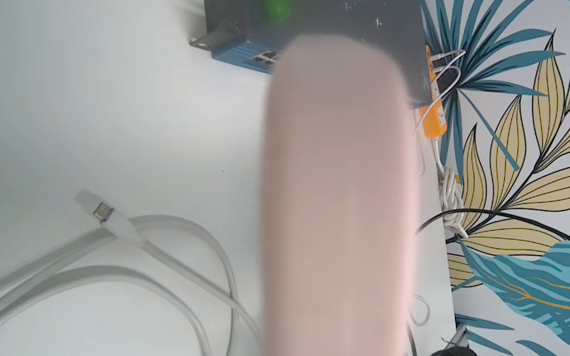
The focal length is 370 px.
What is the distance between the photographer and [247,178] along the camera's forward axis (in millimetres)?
318

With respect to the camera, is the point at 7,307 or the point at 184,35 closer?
the point at 7,307

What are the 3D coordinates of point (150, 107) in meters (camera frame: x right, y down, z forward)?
(-0.090, -0.045, 0.256)

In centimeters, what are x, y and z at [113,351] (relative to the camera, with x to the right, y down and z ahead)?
(-9.7, 9.3, 22.2)

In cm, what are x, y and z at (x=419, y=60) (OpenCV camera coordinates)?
(21.8, -17.8, 57.3)

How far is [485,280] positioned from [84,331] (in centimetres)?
73.2

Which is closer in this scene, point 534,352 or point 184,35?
point 184,35

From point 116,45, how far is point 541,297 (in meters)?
0.773

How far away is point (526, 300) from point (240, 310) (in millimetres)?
634

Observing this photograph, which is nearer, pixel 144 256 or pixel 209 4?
pixel 144 256

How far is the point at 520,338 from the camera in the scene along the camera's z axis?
68.3cm

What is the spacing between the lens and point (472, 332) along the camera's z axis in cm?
74.1

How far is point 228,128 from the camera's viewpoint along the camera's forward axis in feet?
1.010

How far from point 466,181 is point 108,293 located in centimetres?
70.6

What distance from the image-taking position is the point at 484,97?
2.328 feet

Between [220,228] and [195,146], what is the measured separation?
0.202 ft

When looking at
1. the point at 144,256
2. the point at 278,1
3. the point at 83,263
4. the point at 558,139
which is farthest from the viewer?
the point at 558,139

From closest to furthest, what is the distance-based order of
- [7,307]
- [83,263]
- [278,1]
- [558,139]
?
1. [7,307]
2. [83,263]
3. [278,1]
4. [558,139]

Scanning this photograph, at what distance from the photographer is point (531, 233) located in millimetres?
663

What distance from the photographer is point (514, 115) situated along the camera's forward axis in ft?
2.215

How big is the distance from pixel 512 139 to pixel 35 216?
749 mm

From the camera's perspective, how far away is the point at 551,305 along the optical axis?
2.123ft

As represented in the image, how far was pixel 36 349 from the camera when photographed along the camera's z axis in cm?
19.5
